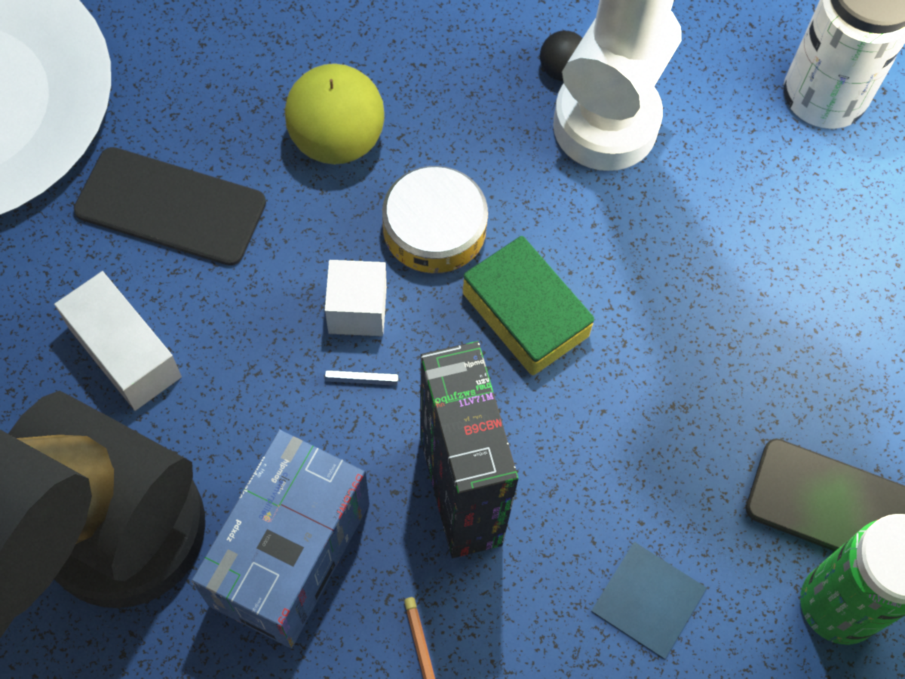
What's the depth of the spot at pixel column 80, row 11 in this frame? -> 111.7 centimeters.
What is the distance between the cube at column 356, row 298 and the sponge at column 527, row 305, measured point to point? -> 13.3 centimeters.
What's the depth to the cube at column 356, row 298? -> 98.8 centimeters.
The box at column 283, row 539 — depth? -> 87.2 centimeters.
